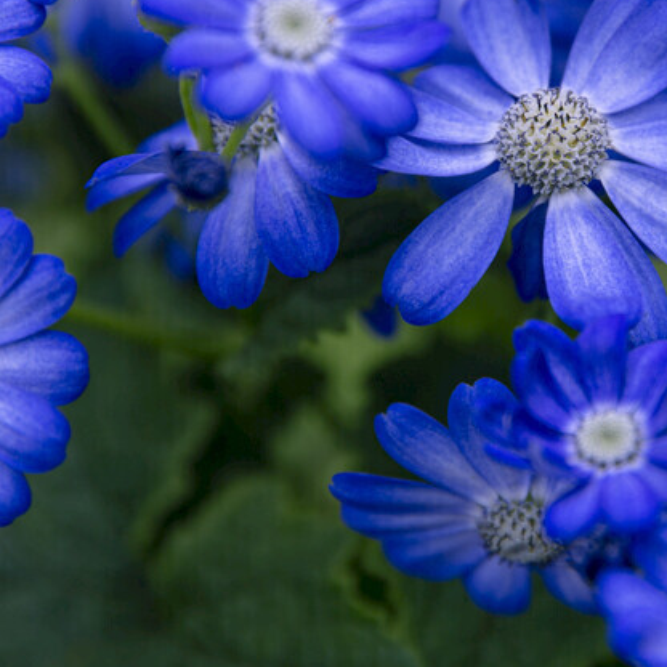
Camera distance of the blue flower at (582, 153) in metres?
0.198 m
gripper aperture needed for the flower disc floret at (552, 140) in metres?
0.011 m
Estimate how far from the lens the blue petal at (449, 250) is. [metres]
0.194 m
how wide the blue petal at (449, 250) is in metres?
0.008 m
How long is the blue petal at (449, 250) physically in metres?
0.017 m
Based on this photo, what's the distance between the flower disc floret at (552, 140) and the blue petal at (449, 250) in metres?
0.016 m
